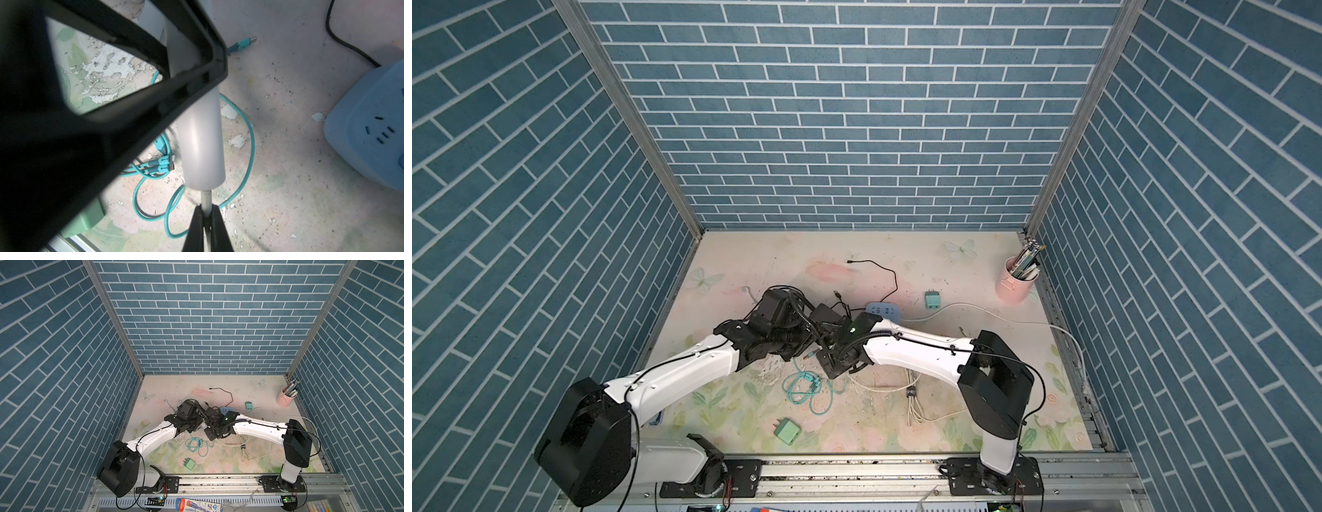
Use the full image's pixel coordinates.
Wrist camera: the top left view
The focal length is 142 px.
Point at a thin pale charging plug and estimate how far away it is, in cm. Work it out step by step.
Pixel: (206, 199)
Edge pixels: (206, 191), (206, 216)
Size in pixels = 216 - 191 = 25 px
Actual size: about 1.5 cm
Depth = focal length * actual size / size in pixels = 142 * 1.5 / 25 = 8.5 cm
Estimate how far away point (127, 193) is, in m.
0.188
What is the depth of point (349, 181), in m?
0.164
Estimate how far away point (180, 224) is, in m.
0.184
